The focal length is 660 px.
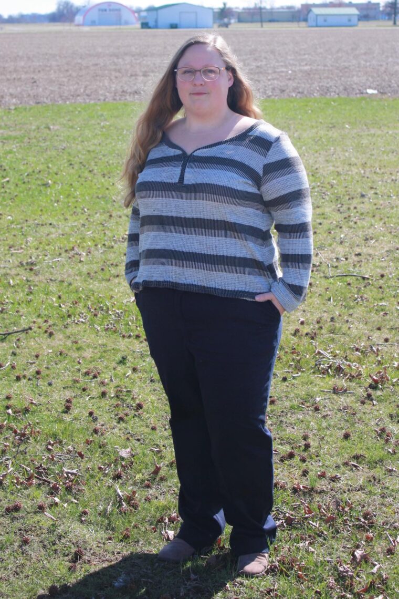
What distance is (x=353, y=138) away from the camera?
15164 millimetres

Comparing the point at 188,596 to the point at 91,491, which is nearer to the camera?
the point at 188,596

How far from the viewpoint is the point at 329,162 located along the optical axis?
42.5 ft

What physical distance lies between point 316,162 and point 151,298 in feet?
34.5

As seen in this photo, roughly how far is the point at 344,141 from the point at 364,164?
2.39 metres

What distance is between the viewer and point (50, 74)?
101 ft

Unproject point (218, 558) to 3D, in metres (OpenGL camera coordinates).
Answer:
(0.10, -1.35, -3.45)

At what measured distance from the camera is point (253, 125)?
120 inches

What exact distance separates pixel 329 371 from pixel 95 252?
397 cm

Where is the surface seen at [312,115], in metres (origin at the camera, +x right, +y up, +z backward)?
(3.12, 5.10, -18.42)

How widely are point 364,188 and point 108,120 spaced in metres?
9.36

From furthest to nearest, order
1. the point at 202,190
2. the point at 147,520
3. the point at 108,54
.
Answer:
the point at 108,54 → the point at 147,520 → the point at 202,190

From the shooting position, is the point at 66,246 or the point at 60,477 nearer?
the point at 60,477

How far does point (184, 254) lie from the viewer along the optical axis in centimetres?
301

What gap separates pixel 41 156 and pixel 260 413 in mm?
11581

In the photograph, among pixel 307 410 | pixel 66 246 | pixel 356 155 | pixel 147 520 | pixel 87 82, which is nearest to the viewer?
pixel 147 520

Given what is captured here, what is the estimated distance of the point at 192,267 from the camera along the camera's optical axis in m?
2.99

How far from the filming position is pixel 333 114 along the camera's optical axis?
18609mm

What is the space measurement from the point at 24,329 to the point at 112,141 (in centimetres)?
973

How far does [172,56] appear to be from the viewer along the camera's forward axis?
128 inches

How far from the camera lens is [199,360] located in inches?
120

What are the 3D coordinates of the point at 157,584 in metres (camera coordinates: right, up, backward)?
(-0.21, -1.41, -3.30)

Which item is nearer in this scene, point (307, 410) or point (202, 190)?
point (202, 190)
